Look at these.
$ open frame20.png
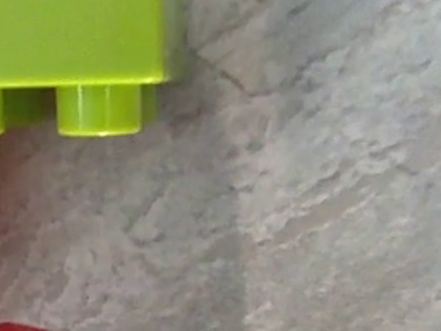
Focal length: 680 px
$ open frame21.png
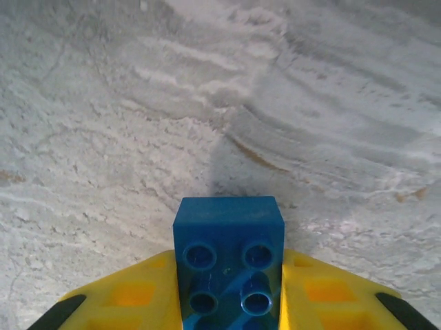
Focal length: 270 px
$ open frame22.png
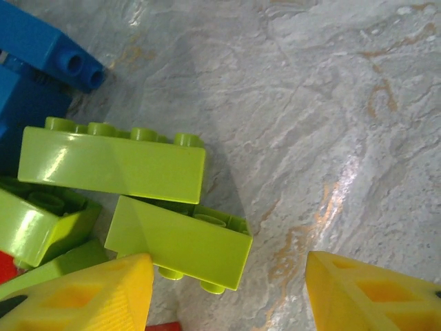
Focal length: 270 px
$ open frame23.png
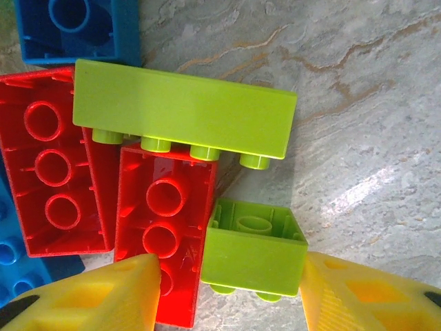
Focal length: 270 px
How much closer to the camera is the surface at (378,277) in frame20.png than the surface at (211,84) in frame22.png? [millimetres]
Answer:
21
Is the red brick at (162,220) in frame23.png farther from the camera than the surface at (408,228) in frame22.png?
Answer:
no
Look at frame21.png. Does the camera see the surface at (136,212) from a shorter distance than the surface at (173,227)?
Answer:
no
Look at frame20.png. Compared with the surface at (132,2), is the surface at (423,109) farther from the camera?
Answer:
yes
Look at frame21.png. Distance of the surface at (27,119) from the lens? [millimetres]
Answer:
91
